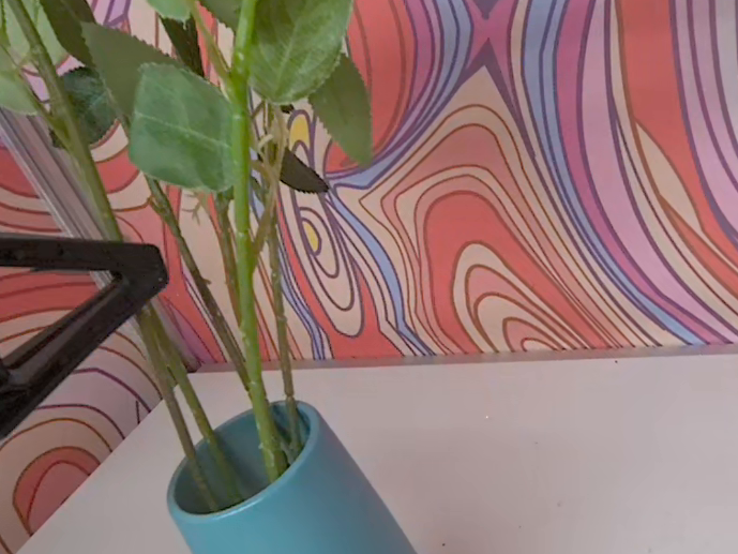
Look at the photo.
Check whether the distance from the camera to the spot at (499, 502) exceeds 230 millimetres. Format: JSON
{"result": true}
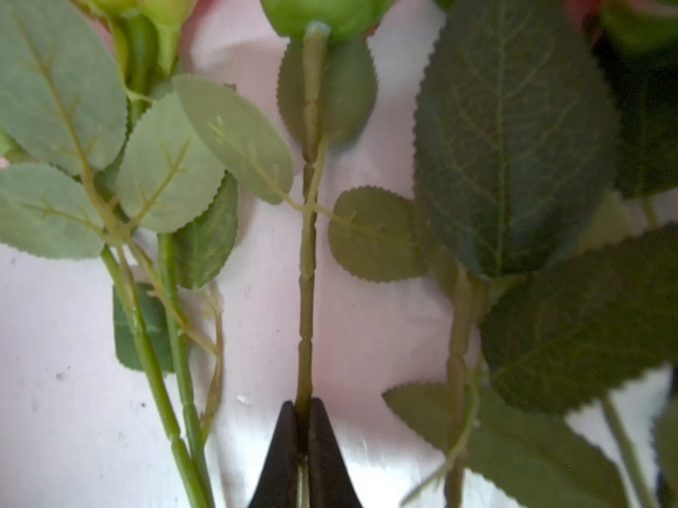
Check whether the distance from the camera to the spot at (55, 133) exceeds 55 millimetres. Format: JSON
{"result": true}
